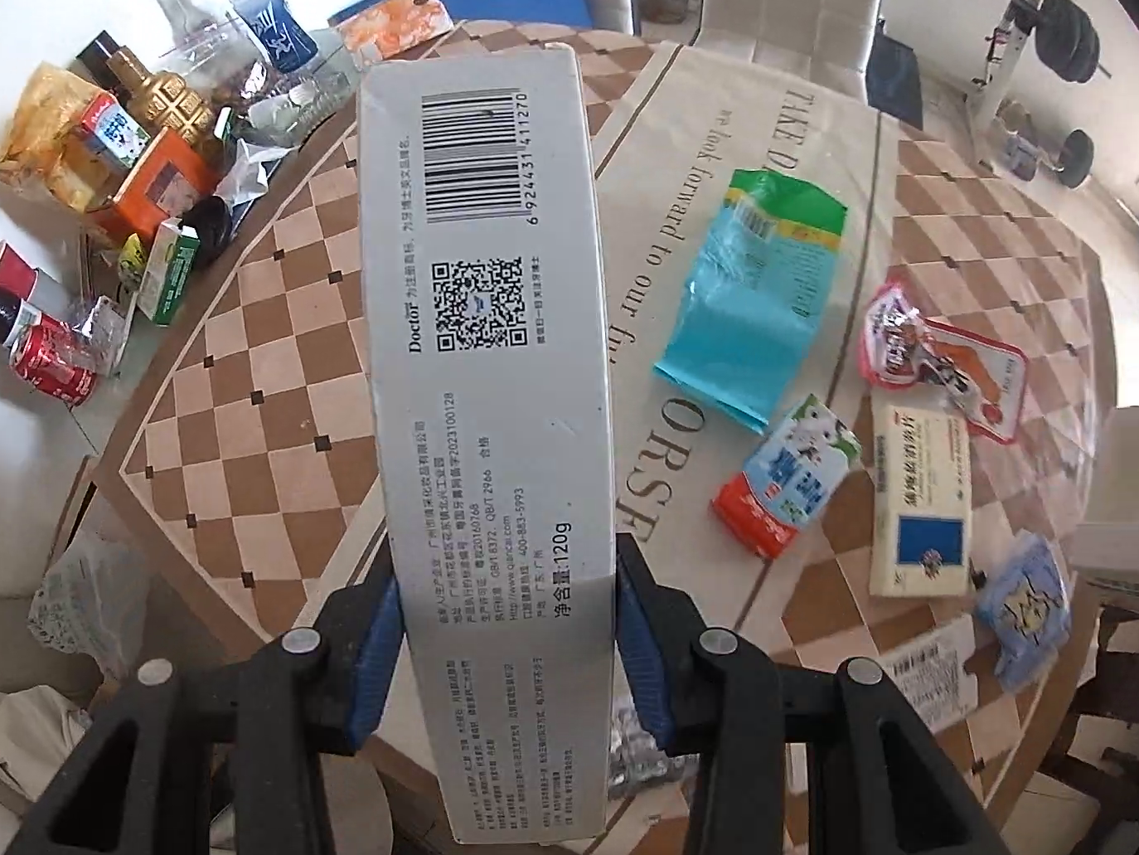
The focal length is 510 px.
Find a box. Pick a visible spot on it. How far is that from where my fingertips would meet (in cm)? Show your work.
Where the fingertips would meet: at (508, 540), depth ~ 13.1 cm
Box: at (477, 190), depth ~ 8.9 cm
Forward = object depth - fingertip depth = 8.9 - 13.1 = -4.2 cm
Right of the fingertips ~ -0.6 cm
Down from the fingertips ~ -7.5 cm
Distance = sqrt(forward**2 + right**2 + down**2) = sqrt((-4.2)**2 + (-0.6)**2 + (-7.5)**2) = 8.6 cm
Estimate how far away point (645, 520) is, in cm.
28.3
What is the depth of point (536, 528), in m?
0.097
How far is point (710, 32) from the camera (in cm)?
84.4
